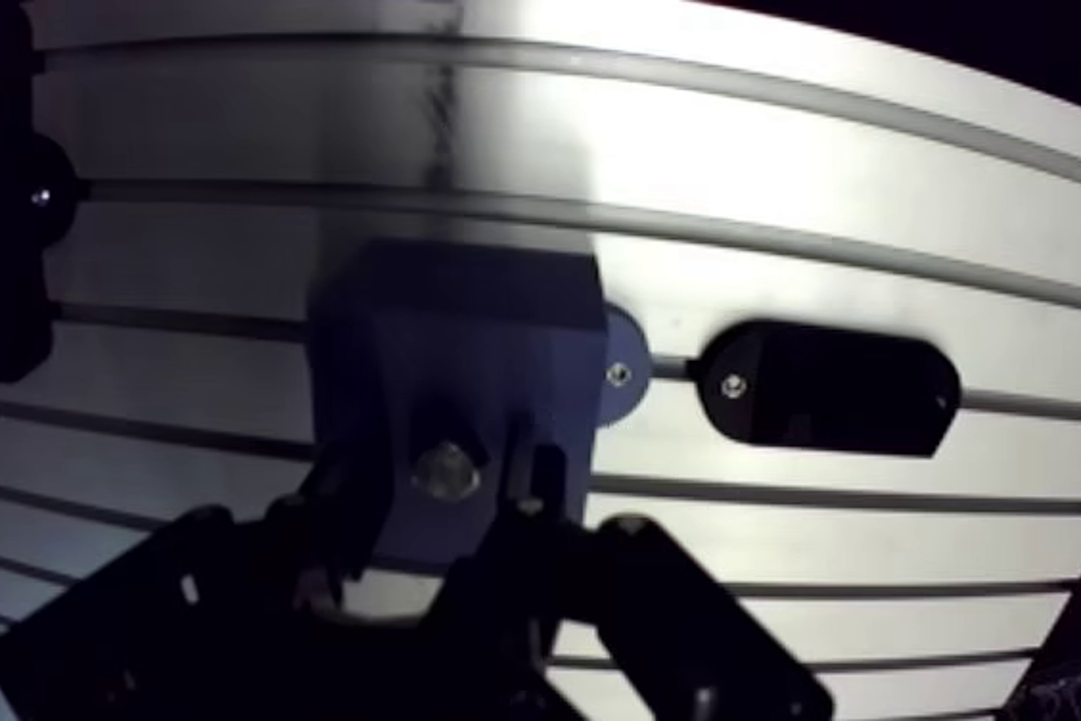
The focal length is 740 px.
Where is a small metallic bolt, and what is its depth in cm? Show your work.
Location: (445, 474)
Edge pixels: (425, 453), (468, 496)
Apparent span = sqrt((468 - 425)**2 + (496 - 453)**2) = 61 px
Real span ~ 1.5 cm
Distance from the camera = focal length * real span / apparent span = 740 * 1.5 / 61 = 18.2 cm
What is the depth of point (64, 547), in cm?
29.1
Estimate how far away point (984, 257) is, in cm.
23.9
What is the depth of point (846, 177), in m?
0.227
